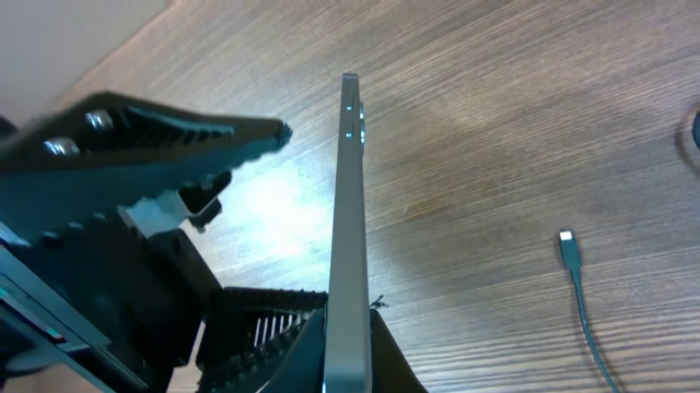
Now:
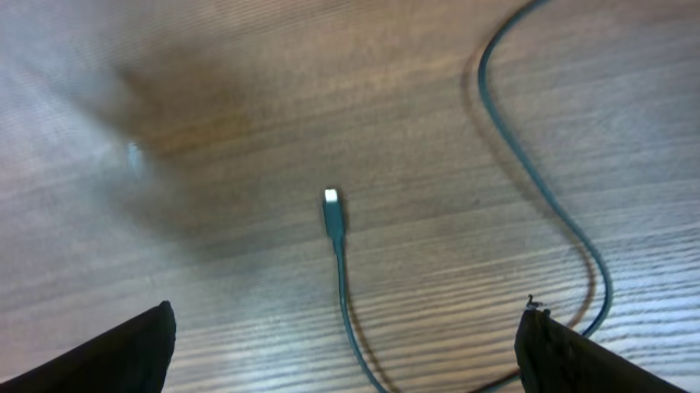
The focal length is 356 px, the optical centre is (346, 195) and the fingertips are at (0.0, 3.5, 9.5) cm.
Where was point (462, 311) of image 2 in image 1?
out of view
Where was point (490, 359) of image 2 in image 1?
out of view
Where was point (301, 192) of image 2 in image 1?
[538, 234]
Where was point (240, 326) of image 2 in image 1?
[488, 345]
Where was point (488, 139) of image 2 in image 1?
out of view
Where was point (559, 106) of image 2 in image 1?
out of view
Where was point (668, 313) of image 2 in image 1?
out of view
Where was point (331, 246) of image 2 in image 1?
[568, 276]
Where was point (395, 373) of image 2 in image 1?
out of view
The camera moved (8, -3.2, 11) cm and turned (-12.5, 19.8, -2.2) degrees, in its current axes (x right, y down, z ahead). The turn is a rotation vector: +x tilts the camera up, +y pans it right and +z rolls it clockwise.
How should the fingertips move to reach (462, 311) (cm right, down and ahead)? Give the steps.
Match in image 1: out of view, so can't triangulate
Depth by eye ≈ 23.4 cm
Right of the camera = (x - centre x) × depth / focal length = (462 - 346) × 23.4 / 356 = 7.6 cm
Down from the camera = (y - centre y) × depth / focal length = (311 - 195) × 23.4 / 356 = 7.6 cm
From the fingertips = (right, down, depth) - fingertips = (7.6, 7.6, 23.4) - (0.0, 3.5, 9.5) = (7.6, 4.1, 13.9) cm
Between the fingers? no
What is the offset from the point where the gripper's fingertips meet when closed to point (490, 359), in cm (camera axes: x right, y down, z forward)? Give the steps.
Match in image 1: out of view, so can't triangulate
Depth by eye ≈ 23.9 cm
Right of the camera ≈ 9.8 cm
Down from the camera ≈ 11.1 cm
From the fingertips = (right, down, depth) - fingertips = (9.8, 11.1, 23.9) - (0.0, 3.5, 9.5) = (9.8, 7.6, 14.4) cm
Between the fingers? no
